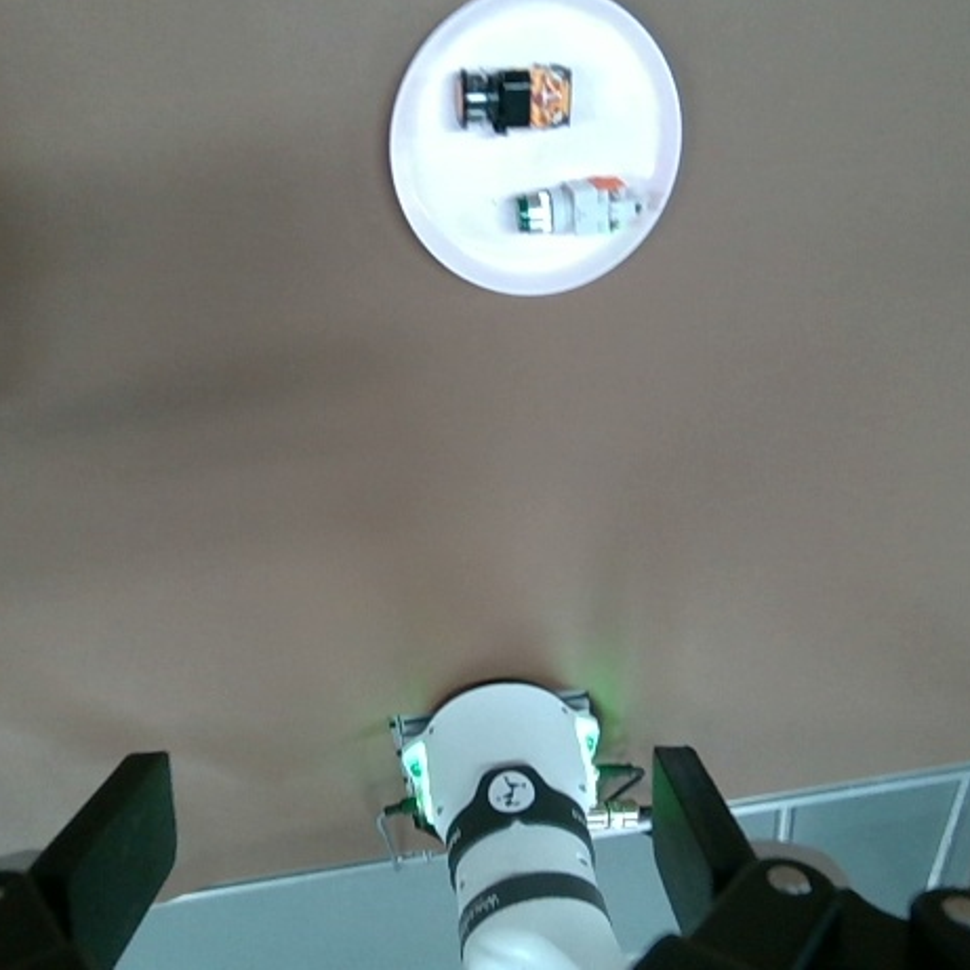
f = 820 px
> Calculate the gripper-frame translation, excluding approach, that aligns the gripper with the white plate seen at (457,175). In inches, please.
Right by 0.4 in, up by 8.1 in.
> Compute the depth of the white plate seen at (457,175) in camera coordinates. In inches, please.
20.7 in.
